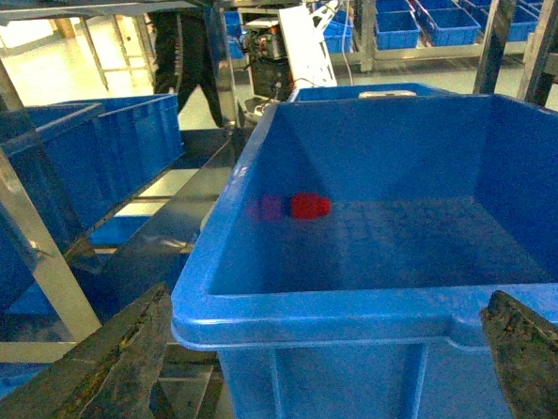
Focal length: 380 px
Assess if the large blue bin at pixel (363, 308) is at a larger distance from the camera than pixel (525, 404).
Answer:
Yes.
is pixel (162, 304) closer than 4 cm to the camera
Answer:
No.
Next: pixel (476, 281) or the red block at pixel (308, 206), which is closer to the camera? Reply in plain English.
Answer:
Depth-wise, of pixel (476, 281) and the red block at pixel (308, 206), the nearer is pixel (476, 281).
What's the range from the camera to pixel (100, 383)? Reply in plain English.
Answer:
The distance from the camera to pixel (100, 383) is 6.9 cm.
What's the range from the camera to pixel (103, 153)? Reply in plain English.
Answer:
Seen from the camera, pixel (103, 153) lies at a depth of 65.2 cm.
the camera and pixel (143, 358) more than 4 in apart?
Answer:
No.
